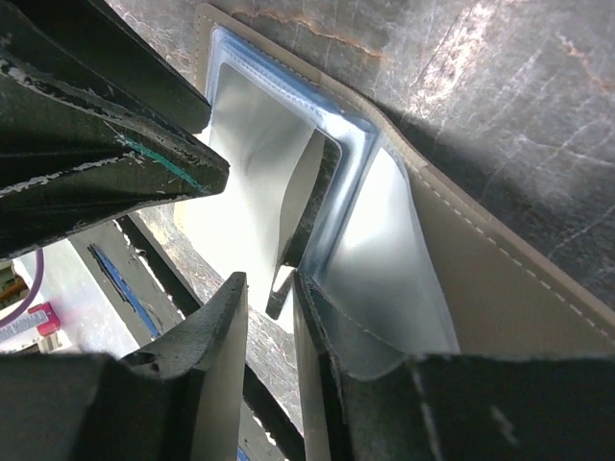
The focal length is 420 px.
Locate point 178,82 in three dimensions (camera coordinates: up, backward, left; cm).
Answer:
(4.9, -13.3, 4.3)

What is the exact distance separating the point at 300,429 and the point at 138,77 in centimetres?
18.1

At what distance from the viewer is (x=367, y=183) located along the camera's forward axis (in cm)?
11.9

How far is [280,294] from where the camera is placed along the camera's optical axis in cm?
16.6

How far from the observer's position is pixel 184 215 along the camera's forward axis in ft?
0.677

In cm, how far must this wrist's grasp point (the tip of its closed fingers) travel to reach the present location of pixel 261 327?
5.9

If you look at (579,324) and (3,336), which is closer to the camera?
(579,324)

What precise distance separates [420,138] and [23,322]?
0.694 metres

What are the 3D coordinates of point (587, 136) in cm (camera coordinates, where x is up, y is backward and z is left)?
(1.8, -8.4, -5.4)

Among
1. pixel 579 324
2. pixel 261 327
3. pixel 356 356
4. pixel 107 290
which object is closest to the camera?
pixel 356 356

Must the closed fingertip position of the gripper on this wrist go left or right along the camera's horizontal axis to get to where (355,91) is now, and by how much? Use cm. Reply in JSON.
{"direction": "right", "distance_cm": 2.6}

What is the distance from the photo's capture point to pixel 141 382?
0.038m

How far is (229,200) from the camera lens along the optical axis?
0.168m

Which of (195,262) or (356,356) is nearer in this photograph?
(356,356)

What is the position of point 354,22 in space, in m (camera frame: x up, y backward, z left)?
(0.053, -0.107, -0.012)

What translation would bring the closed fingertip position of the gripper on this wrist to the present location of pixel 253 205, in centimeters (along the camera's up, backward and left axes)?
(2.7, -0.6, 0.7)

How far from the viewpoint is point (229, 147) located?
154 mm

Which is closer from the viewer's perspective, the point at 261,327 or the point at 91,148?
the point at 91,148

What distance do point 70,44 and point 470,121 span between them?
0.351ft

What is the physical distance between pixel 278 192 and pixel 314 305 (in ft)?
0.160

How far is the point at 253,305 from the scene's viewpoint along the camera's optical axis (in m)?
0.188

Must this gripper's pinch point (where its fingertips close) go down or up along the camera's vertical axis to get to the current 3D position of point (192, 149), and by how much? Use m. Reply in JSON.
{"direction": "up", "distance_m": 0.041}

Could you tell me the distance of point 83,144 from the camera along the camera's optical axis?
0.331 feet

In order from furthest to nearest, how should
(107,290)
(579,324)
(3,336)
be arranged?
(3,336), (107,290), (579,324)

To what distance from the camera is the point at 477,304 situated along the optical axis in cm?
11.0

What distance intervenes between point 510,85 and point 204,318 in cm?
8.4
